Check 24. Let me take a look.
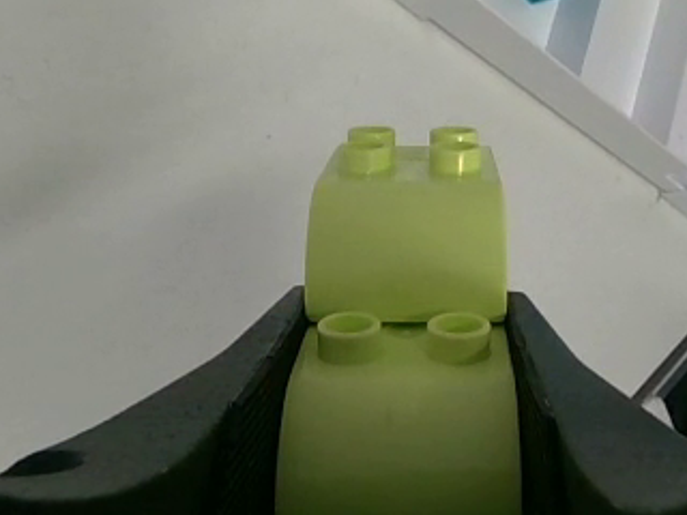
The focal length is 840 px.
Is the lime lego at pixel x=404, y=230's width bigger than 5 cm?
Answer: No.
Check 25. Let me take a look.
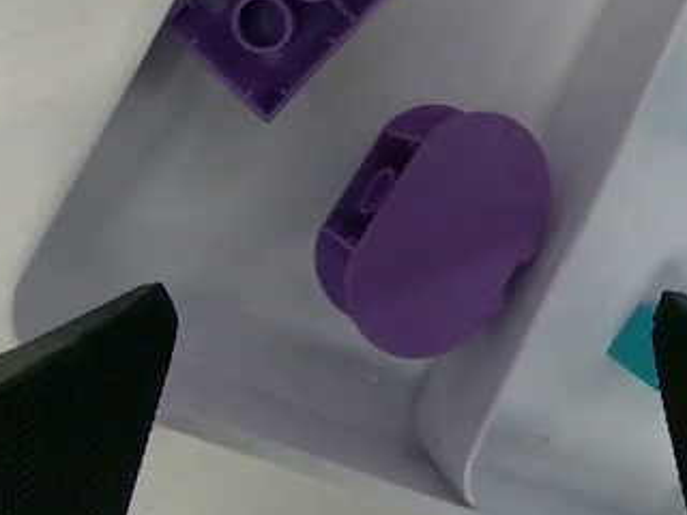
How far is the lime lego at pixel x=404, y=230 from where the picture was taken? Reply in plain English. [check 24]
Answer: About 13.2 cm from the camera.
